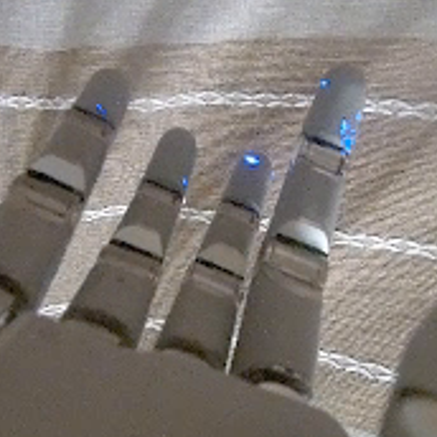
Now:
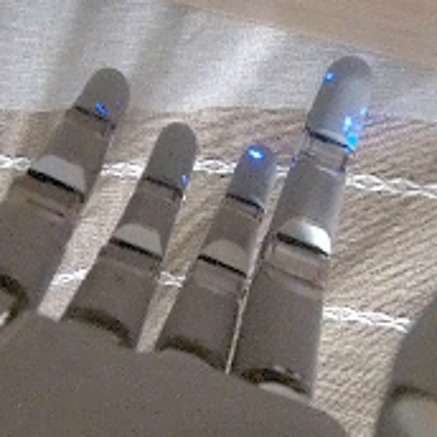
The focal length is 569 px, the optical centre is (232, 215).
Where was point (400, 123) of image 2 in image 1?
[428, 45]
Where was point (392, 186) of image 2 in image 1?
[420, 111]
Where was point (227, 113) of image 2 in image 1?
[249, 43]
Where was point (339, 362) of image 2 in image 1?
[365, 291]
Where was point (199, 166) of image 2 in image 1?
[221, 99]
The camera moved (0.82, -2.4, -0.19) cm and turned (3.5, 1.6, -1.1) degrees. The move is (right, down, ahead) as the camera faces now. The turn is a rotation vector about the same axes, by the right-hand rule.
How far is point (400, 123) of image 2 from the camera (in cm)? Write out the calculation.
Same point in image 1: (428, 45)
Lens distortion: small, but non-square pixels can throw off triangulation
Depth by eye ≈ 47.1 cm
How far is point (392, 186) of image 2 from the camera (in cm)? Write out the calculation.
Same point in image 1: (420, 111)
Lens distortion: small, but non-square pixels can throw off triangulation
Depth by eye ≈ 47.6 cm
